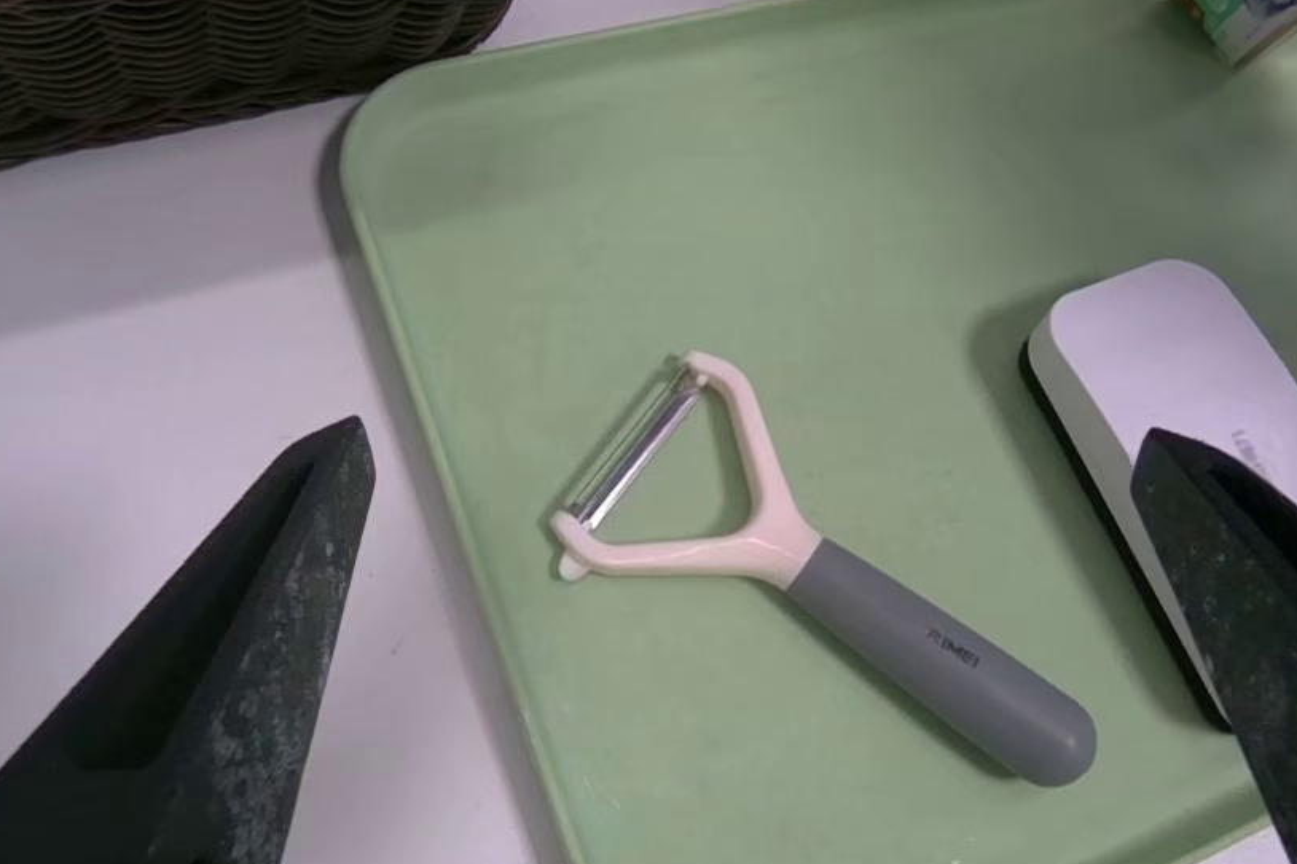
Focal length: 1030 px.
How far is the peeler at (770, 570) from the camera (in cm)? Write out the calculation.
Actual size ≈ 13.4 cm
Opposite edges: (614, 443), (1029, 781)
Size in pixels = √((1029 - 614)² + (781 - 443)²) = 535 px
Distance = focal length × actual size / size in pixels = 1030 × 13.4 / 535 = 25.8 cm
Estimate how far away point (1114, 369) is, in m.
0.27
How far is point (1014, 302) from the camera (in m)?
0.31
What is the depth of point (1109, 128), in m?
0.33
